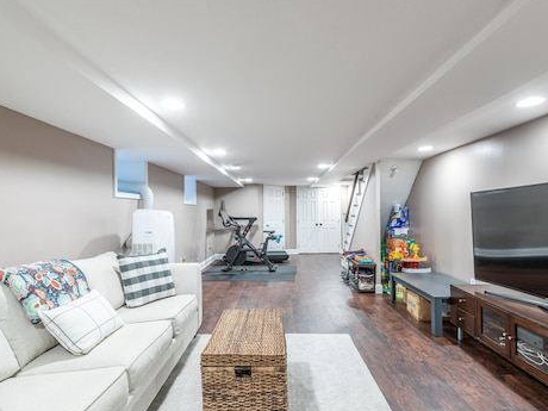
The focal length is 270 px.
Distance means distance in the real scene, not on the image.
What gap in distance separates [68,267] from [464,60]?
9.19ft

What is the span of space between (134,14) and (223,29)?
1.29 feet

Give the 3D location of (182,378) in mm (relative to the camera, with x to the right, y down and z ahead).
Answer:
(-712, 1373, 2084)

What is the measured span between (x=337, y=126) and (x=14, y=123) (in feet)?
8.90

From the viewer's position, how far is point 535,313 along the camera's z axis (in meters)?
1.91

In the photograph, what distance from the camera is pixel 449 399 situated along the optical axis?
1748 millimetres

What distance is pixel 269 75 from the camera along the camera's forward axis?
181cm

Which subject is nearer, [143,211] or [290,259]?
[143,211]

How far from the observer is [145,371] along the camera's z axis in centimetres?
155

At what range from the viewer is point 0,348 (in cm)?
134

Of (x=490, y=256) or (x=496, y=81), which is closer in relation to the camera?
(x=496, y=81)

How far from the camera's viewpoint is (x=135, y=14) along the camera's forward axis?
128 cm

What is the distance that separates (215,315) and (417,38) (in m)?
3.39

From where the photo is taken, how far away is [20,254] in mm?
2091

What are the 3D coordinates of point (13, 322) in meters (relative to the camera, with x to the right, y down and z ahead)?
(-1.40, 0.64, 1.47)

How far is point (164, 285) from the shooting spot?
2.53 meters

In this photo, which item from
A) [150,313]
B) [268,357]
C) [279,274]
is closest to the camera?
[268,357]

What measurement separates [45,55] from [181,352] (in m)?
2.18

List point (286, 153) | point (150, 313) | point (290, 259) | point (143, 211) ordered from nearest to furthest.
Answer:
point (150, 313), point (143, 211), point (286, 153), point (290, 259)

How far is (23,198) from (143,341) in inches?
59.0

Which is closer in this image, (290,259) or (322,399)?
(322,399)

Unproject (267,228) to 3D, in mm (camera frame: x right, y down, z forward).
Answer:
(-166, 730, 8295)

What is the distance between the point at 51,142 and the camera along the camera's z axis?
244cm
